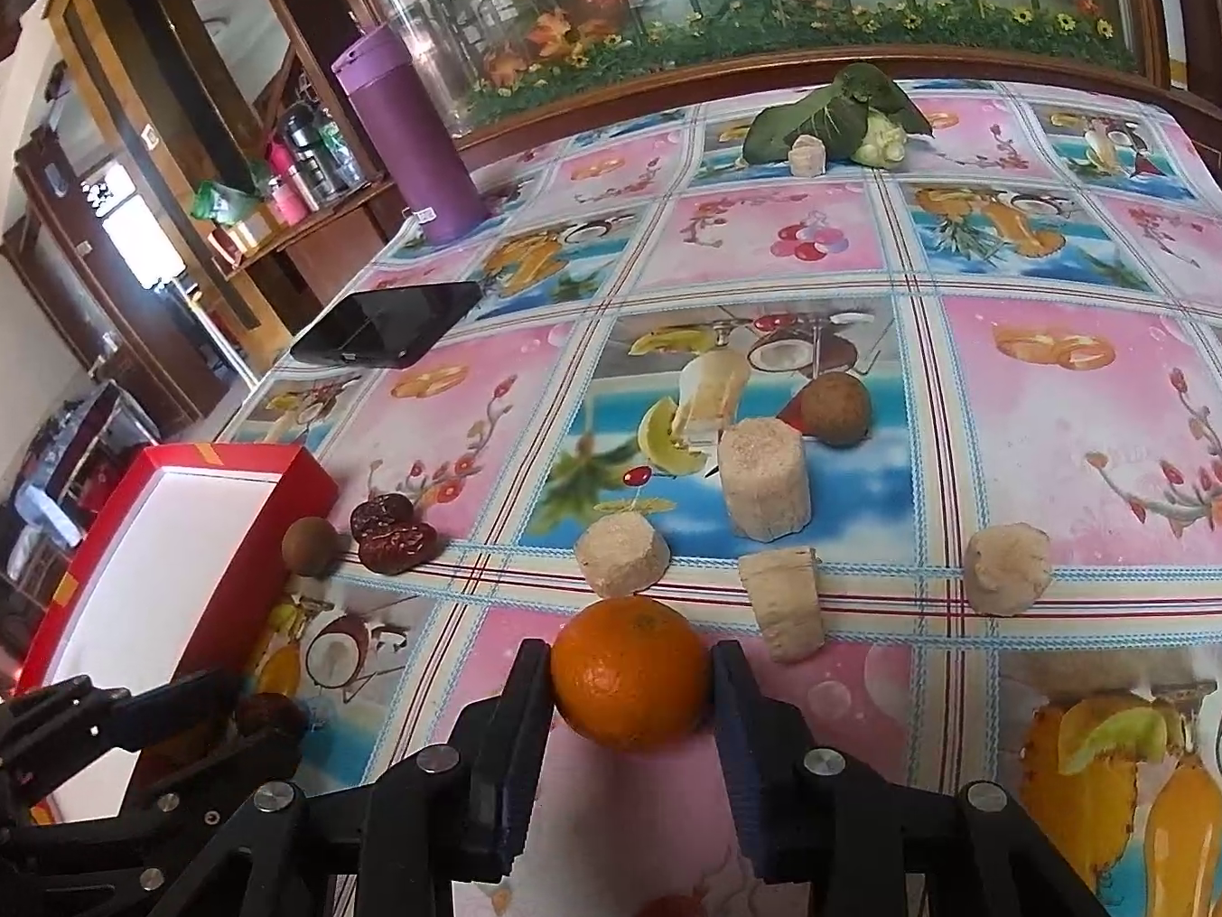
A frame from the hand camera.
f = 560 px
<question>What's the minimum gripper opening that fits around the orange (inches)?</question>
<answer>1.3 inches.</answer>
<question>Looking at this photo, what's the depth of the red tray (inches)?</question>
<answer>10.3 inches.</answer>
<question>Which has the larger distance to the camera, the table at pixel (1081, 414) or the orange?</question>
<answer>The table.</answer>
